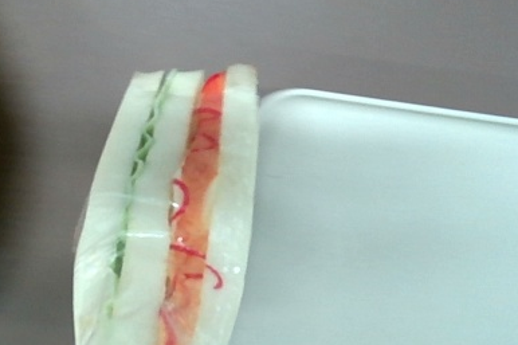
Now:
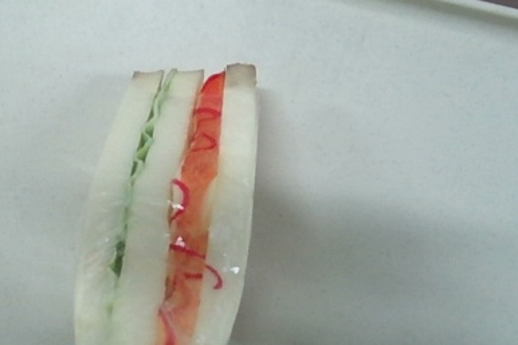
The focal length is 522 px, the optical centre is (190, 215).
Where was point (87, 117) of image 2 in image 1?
[438, 241]
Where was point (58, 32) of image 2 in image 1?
[421, 185]
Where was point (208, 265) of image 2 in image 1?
moved
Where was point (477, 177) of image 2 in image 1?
out of view
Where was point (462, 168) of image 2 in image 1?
out of view
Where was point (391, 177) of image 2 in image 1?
out of view
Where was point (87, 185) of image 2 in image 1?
[434, 287]
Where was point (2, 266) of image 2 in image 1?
out of view
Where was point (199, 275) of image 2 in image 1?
moved
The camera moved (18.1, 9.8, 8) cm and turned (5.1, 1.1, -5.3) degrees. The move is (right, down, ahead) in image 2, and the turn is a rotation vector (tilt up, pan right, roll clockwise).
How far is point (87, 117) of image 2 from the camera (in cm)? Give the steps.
Match in image 1: (438, 241)
Lens distortion: small
Corrected for the turn = (438, 241) rotated by (-5.1, -1.1, 5.3) degrees = (423, 310)
Shift in x = 423 - 87 = 336 px
Pixels from centre = 423 - 190 = 233 px
Depth = (focal length × move right - pixels from centre × move ahead) / shift = (522 × 18.1 - 233 × 8) / 336 = (9448.2 - 1864) / 336 = 7584.2 / 336 = 22.6 cm
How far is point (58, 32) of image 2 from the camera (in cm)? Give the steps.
Match in image 1: (421, 185)
Lens distortion: small
Corrected for the turn = (421, 185) rotated by (-5.1, -1.1, 5.3) degrees = (409, 252)
Shift in x = 409 - 58 = 351 px
Pixels from centre = 409 - 190 = 219 px
Depth = (focal length × move right - pixels from centre × move ahead) / shift = (522 × 18.1 - 219 × 8) / 351 = (9448.2 - 1752) / 351 = 7696.2 / 351 = 21.9 cm
